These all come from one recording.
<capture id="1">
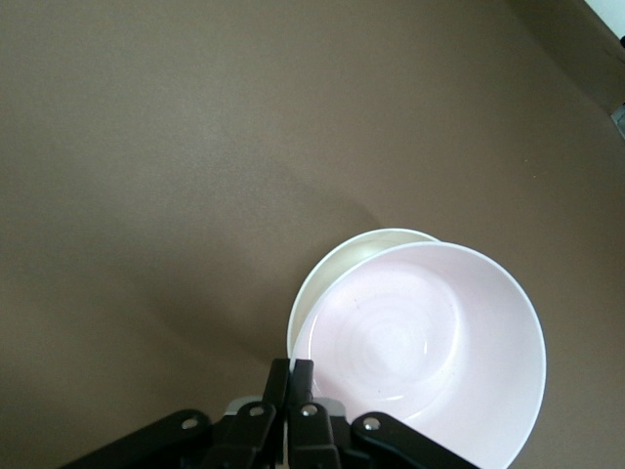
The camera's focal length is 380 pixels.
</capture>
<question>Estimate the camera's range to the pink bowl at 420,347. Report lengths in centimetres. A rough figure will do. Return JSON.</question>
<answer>{"result_cm": 21}</answer>
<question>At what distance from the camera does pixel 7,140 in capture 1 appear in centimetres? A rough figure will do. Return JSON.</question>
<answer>{"result_cm": 20}</answer>
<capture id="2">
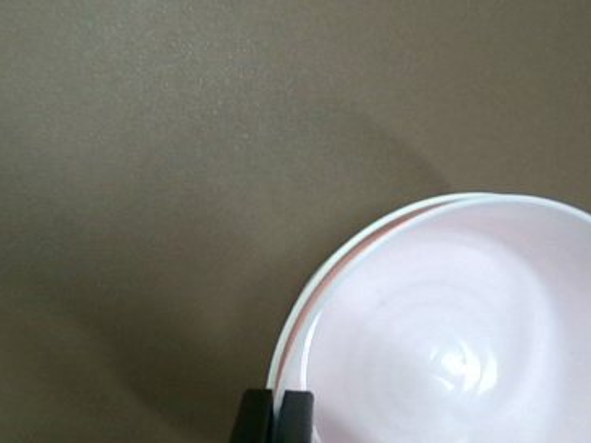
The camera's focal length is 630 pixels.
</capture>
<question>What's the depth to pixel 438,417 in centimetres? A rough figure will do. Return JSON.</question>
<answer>{"result_cm": 21}</answer>
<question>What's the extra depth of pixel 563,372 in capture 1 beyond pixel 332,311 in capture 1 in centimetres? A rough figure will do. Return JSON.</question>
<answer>{"result_cm": 9}</answer>
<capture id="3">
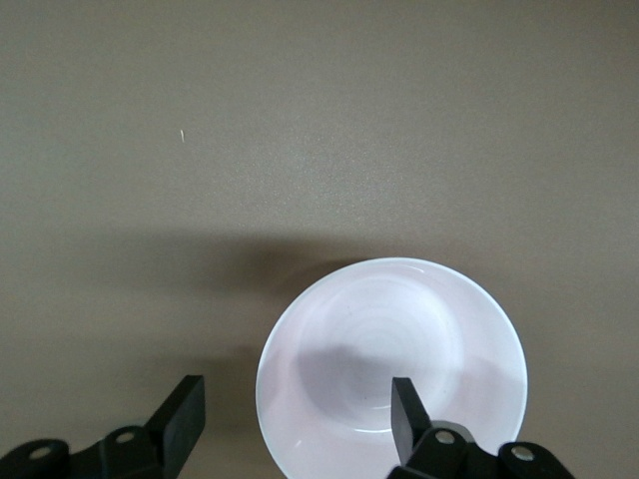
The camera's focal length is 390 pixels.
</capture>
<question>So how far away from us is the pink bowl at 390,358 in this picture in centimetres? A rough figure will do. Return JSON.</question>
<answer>{"result_cm": 21}</answer>
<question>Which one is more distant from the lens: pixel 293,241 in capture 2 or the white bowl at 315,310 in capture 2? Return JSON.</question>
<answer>{"result": "pixel 293,241 in capture 2"}</answer>
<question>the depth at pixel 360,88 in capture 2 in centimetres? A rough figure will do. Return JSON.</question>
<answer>{"result_cm": 21}</answer>
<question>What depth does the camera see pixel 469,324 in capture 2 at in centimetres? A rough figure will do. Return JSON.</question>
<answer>{"result_cm": 20}</answer>
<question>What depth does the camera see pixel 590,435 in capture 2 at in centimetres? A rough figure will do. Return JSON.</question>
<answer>{"result_cm": 19}</answer>
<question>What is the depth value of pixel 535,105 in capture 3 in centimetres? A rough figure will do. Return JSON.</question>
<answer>{"result_cm": 21}</answer>
